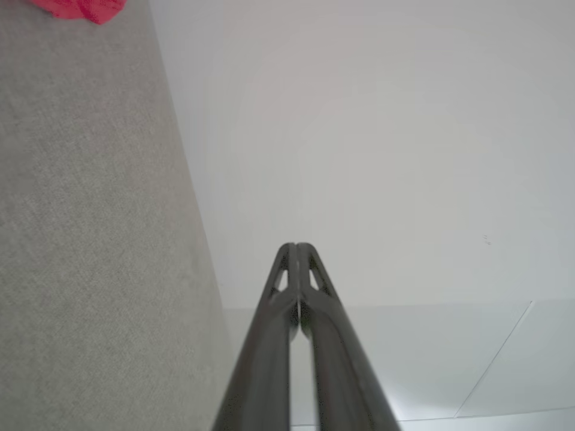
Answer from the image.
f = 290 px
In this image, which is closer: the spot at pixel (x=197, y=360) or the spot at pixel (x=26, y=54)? the spot at pixel (x=26, y=54)
